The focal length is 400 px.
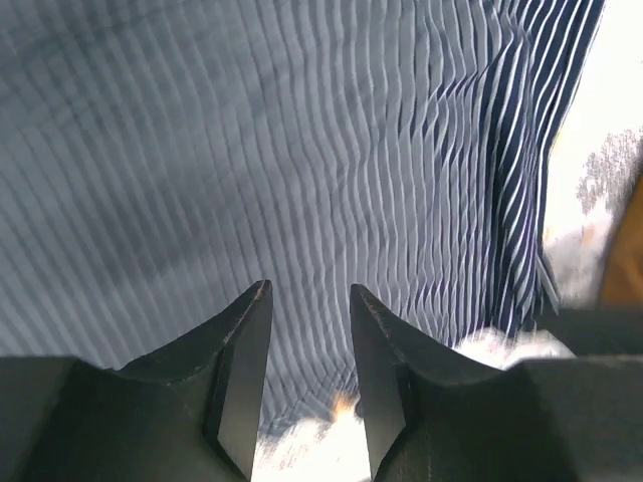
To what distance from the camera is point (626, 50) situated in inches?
8.65

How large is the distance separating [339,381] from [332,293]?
0.232 ft

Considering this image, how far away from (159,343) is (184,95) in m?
0.118

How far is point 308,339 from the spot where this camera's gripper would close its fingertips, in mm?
87

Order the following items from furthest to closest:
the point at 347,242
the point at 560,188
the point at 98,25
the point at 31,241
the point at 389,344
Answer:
the point at 560,188 → the point at 347,242 → the point at 31,241 → the point at 98,25 → the point at 389,344

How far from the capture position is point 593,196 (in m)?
0.266

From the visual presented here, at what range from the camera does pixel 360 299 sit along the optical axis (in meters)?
0.122

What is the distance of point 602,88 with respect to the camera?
0.741 ft

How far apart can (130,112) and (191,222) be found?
0.050m

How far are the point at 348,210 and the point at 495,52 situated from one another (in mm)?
105

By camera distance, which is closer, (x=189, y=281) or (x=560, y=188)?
(x=189, y=281)

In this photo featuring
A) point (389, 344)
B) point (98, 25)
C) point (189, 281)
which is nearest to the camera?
point (389, 344)

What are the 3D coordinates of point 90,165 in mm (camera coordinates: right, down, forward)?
(-84, -30, 148)

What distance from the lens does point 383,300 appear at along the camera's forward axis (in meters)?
0.237

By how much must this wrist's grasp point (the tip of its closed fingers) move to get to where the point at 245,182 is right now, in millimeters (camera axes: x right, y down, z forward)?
(-28, -45, 23)

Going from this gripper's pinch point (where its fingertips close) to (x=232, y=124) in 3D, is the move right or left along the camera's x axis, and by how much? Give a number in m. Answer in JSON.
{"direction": "left", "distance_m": 0.031}

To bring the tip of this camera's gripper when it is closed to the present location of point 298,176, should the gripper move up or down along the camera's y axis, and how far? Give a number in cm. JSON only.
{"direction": "up", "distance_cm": 4.9}

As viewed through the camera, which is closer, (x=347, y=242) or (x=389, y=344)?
(x=389, y=344)

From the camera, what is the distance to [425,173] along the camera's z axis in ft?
0.679

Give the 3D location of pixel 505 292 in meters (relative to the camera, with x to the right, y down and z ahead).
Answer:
(0.126, 0.032, 0.257)

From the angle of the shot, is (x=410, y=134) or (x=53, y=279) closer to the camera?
(x=53, y=279)

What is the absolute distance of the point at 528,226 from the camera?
24.5 centimetres

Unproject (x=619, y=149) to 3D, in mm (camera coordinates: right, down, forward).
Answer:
(200, -63, 254)

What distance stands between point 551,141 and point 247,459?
23.3cm

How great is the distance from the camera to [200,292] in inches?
7.46

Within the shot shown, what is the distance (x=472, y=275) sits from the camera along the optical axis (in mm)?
257
